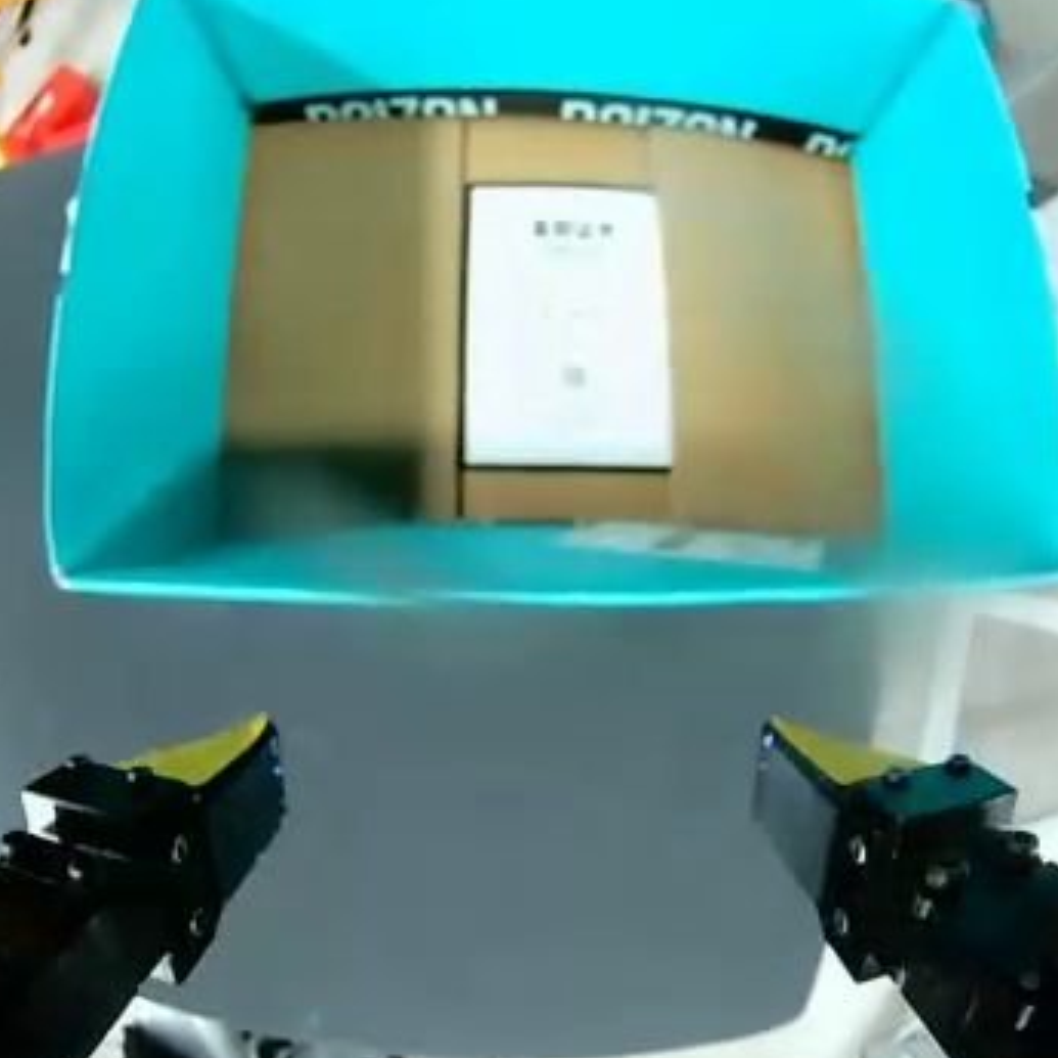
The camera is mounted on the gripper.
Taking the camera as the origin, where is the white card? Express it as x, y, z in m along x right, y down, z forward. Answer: (0.023, -0.066, 0.347)
